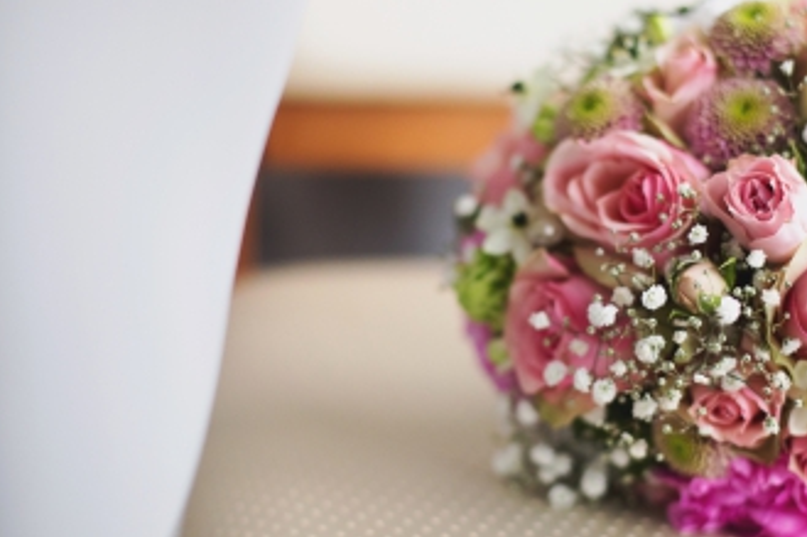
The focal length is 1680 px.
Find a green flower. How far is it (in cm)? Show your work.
Pixel: (754, 38)
Endpoints: (710, 40), (795, 33)
Size in pixels = sqrt((795 - 710)^2 + (40 - 33)^2) = 85 px
Actual size: about 3.4 cm
Distance = focal length * actual size / size in pixels = 1680 * 3.4 / 85 = 67.2 cm
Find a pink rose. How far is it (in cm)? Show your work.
Pixel: (624, 190)
Endpoints: (545, 177), (692, 202)
Size in pixels = sqrt((692 - 545)^2 + (202 - 177)^2) = 149 px
Actual size: about 5.7 cm
Distance = focal length * actual size / size in pixels = 1680 * 5.7 / 149 = 64.3 cm
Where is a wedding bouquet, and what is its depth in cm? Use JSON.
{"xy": [759, 268], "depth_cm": 62.0}
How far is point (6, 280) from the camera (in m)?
0.527
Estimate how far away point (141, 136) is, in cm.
53.5
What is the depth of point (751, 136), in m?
0.642
